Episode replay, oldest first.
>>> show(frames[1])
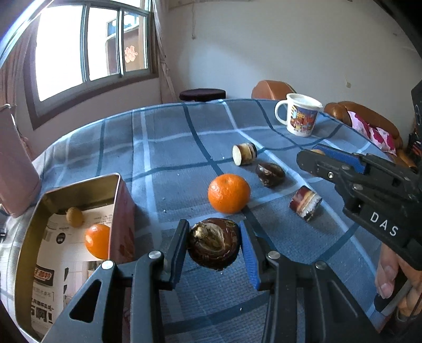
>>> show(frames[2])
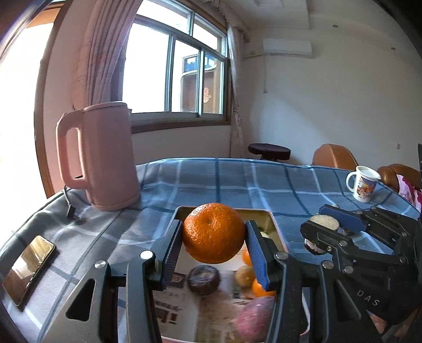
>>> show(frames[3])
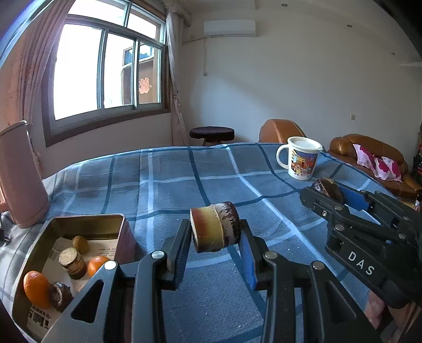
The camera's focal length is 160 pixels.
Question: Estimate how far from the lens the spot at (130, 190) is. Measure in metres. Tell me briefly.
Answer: That's 0.316m.

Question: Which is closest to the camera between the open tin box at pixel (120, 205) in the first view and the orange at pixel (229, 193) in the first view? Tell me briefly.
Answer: That's the open tin box.

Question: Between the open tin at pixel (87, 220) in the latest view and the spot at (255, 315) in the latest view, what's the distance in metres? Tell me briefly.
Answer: About 0.244m.

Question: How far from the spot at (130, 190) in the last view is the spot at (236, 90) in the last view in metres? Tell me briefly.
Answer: It's about 2.391m.

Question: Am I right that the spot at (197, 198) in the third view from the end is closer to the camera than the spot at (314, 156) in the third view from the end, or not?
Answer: no

